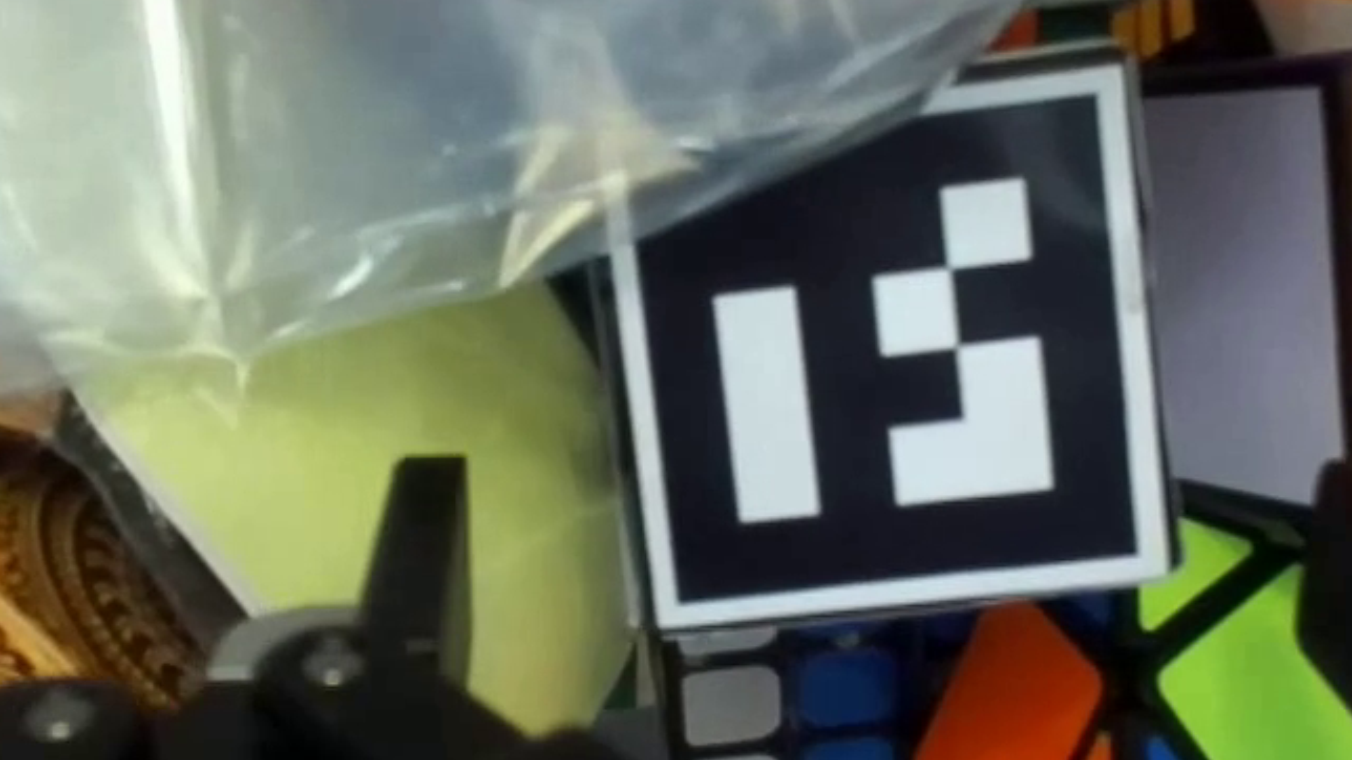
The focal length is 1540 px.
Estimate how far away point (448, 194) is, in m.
0.156
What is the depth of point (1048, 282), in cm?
15.9
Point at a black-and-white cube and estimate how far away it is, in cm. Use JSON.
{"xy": [882, 326], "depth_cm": 16.0}
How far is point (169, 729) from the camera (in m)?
0.115
